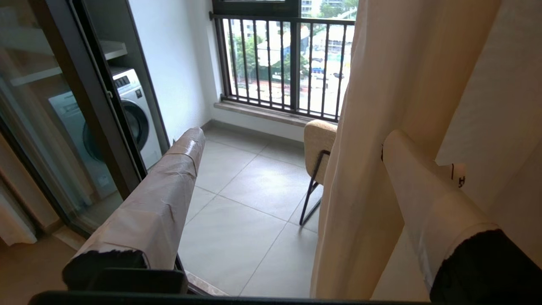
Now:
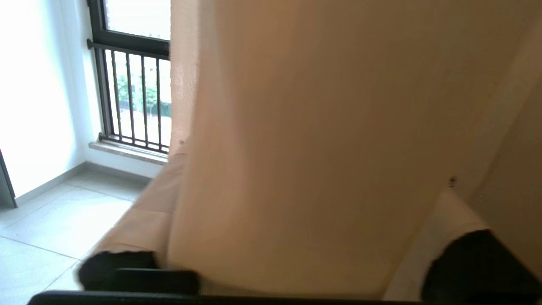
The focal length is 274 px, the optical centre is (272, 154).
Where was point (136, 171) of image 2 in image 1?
[251, 126]
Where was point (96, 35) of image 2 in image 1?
[216, 7]
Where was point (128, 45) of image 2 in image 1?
[241, 12]
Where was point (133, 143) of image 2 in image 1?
[248, 102]
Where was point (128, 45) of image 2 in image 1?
[242, 11]
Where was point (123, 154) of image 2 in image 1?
[240, 111]
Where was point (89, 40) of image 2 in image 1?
[210, 12]
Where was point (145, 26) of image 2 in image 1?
out of view
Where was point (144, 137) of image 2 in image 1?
[257, 95]
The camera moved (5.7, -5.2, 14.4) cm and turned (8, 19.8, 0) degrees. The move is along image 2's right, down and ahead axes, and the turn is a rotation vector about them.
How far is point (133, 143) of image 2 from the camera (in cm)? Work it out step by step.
In image 1: (248, 102)
Lens distortion: small
Corrected for the turn = (248, 102) rotated by (-8, -19.8, 0) degrees = (147, 138)
Parallax in x = 147 - 133 = 14 px
Pixels from centre = 147 - 272 = -125 px
Depth = (focal length * move right - pixels from centre * move ahead) / parallax = (274 * 5.7 - (-125) * 14.4) / 14 = (1561.8 - (-1800)) / 14 = 3361.8 / 14 = 240.1 cm
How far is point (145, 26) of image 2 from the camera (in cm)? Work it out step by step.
In image 1: out of view, so can't triangulate
Depth by eye ≈ 194.9 cm
